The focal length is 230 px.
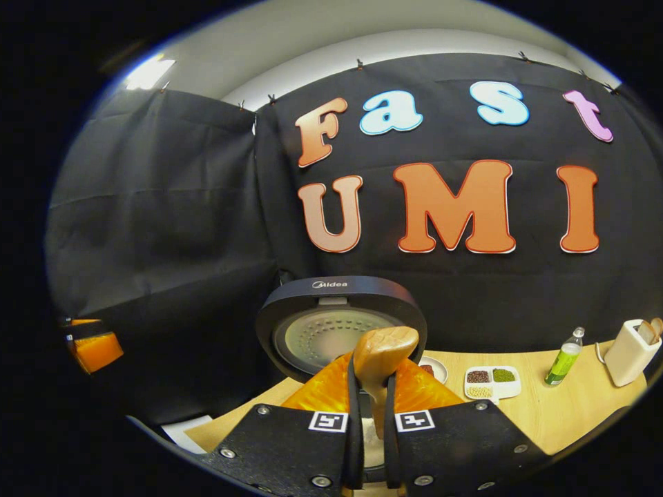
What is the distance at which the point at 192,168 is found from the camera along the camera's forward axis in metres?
0.872

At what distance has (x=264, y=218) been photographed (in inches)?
44.98

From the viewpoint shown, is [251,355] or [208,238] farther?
[251,355]

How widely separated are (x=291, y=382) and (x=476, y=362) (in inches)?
23.45

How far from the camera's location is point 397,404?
0.233 feet

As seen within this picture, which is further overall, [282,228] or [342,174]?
[282,228]

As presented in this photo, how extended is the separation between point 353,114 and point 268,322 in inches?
33.61

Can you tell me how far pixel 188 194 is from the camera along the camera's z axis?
2.814 ft

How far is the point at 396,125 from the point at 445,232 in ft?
1.479

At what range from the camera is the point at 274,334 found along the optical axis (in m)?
0.251

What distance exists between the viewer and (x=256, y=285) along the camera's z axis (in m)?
1.160

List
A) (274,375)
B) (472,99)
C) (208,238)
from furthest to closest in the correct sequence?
(274,375) → (208,238) → (472,99)

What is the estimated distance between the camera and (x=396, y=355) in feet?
0.310

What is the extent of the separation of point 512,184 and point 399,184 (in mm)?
360

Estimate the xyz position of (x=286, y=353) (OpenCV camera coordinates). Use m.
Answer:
(-0.069, 0.168, 0.277)

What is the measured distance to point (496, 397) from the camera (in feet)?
0.950

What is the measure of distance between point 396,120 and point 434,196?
345 millimetres

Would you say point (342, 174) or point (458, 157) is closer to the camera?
point (458, 157)

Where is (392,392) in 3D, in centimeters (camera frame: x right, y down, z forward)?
(2.6, 7.9, 8.2)

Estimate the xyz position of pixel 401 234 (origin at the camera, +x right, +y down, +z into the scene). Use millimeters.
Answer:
(223, -52, 678)

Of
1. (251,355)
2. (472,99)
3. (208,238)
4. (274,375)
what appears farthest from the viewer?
(274,375)

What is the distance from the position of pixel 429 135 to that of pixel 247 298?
116.4 cm

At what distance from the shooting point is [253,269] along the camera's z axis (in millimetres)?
1149
